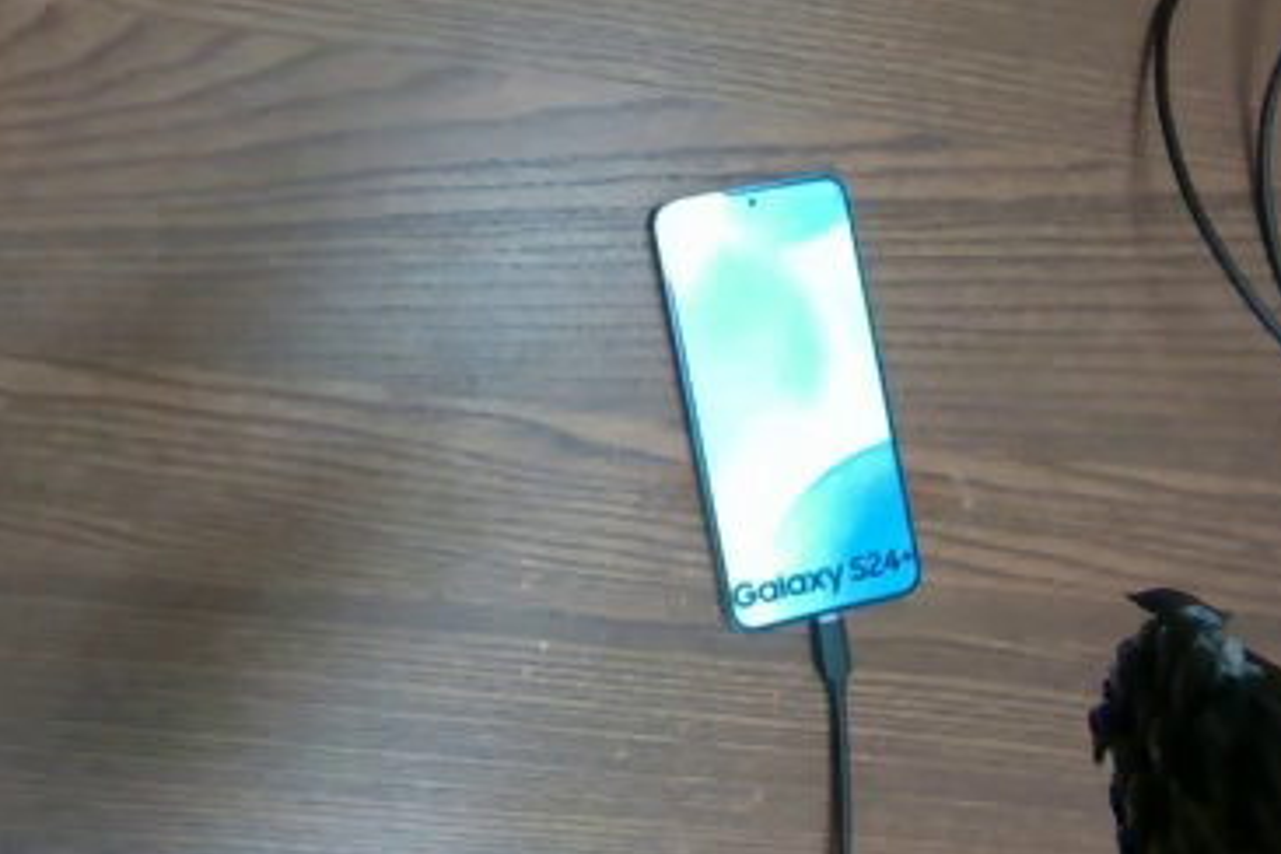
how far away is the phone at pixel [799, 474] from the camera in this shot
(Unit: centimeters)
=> 41.4 centimeters.
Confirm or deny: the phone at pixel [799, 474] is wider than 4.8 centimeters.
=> Yes.
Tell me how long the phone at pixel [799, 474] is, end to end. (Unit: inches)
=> 6.3 inches.
